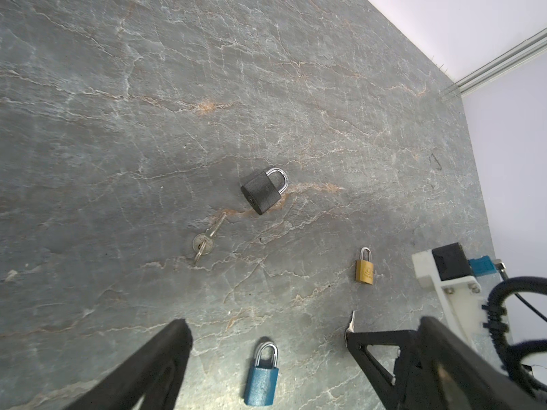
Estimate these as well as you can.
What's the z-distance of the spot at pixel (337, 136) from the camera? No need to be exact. 0.32 m.
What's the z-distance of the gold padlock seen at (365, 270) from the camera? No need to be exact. 0.27 m.
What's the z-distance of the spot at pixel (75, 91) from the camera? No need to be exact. 0.19 m.
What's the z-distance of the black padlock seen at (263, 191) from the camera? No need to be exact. 0.23 m.
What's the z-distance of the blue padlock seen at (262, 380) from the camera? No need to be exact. 0.19 m.
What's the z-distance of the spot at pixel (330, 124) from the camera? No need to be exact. 0.31 m.
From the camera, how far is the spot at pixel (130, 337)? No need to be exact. 0.17 m.
